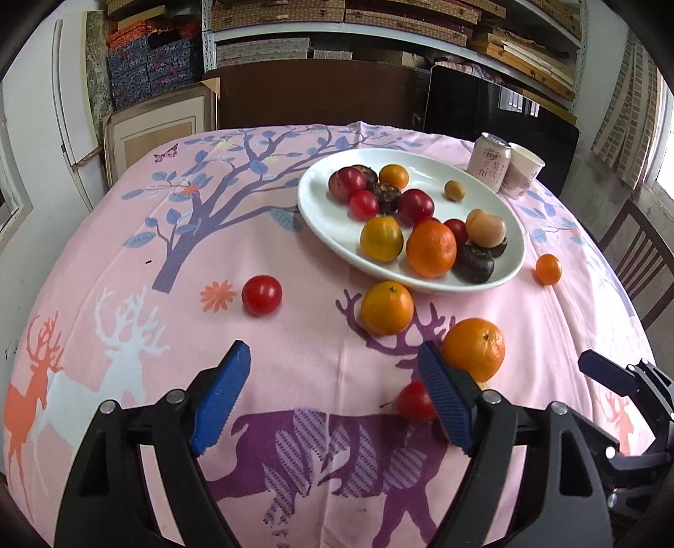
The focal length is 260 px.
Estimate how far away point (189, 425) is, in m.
0.06
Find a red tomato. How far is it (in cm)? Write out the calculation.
Location: (260, 294)
Endpoints: (241, 295), (282, 295)
Apparent size = 282 - 241 = 41 px
True size ≈ 3.0 cm
Depth = focal length · true size / apparent size = 260 · 3.0 / 41 = 19.0 cm
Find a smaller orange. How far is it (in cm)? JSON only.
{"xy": [548, 267], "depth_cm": 21.9}
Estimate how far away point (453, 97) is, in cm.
78.4
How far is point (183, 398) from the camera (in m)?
0.07
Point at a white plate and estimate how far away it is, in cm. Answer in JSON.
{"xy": [326, 217], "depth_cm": 26.0}
